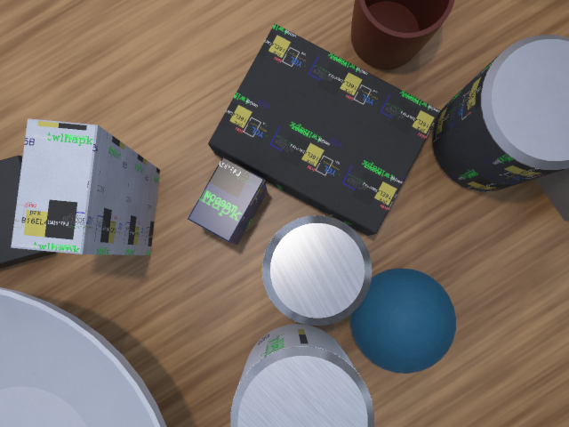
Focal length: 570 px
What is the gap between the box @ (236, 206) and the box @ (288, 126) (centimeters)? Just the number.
0.5
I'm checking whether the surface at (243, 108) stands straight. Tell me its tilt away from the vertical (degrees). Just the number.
90
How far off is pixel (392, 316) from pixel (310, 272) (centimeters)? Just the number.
9.1
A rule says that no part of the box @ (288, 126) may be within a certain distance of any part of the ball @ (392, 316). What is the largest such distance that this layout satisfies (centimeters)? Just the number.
2.5
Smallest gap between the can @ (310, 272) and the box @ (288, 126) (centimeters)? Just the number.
1.3
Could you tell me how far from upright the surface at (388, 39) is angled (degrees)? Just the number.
1
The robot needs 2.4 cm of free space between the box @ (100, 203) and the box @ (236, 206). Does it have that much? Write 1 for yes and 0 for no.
1
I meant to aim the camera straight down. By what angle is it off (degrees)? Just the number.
4
